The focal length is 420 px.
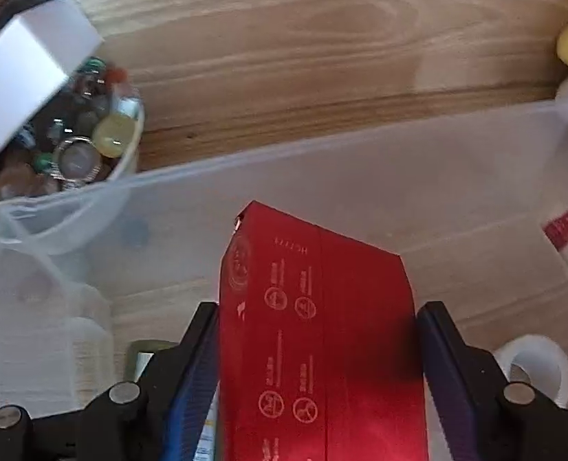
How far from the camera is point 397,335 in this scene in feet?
0.349

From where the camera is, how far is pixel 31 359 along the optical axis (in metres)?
0.122

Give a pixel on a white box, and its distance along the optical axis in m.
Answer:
(3, 93), 0.131 m

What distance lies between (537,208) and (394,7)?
0.467 feet

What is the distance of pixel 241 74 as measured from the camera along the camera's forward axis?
0.234 metres

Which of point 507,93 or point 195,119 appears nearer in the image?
point 195,119

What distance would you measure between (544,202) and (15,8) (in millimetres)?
269

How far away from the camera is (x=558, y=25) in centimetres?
23.4

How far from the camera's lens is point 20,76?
5.09 inches

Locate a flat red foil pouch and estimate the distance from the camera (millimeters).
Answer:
(323, 379), 92 millimeters

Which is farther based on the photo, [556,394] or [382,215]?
[382,215]

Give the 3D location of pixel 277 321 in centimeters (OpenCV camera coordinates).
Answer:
(-0.2, 2.1, 9.7)

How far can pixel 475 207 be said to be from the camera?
206 millimetres

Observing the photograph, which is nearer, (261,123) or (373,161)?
(373,161)

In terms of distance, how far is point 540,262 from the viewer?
0.637 ft

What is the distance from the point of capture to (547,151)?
0.594 feet

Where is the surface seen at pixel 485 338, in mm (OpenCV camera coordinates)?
(93, 52, 176)

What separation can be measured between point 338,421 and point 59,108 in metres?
0.171

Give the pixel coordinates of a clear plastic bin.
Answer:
[254,172]

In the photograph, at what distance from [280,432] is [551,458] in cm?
5.4
